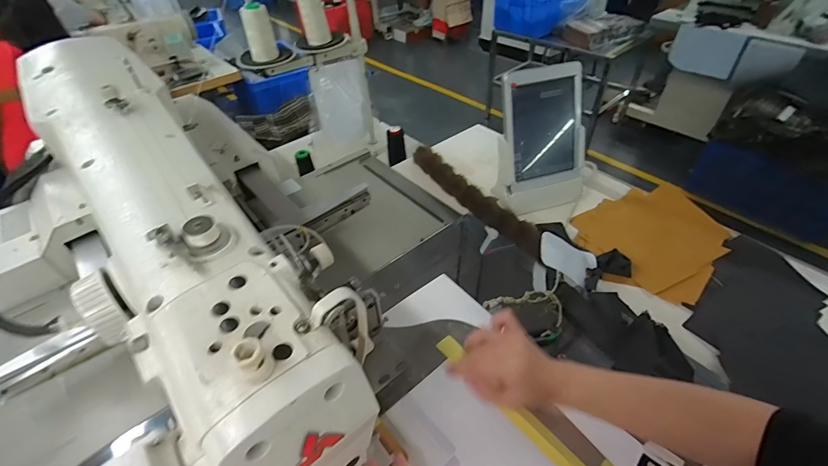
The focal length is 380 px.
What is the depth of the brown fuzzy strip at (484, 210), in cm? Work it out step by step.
Endpoints: (413, 153), (540, 247)
Real size ≈ 31.1 cm
Apparent size = √((540 − 413)² + (247 − 153)²) = 158 px
Depth = focal length × real size / apparent size = 380 × 31.1 / 158 = 74.8 cm
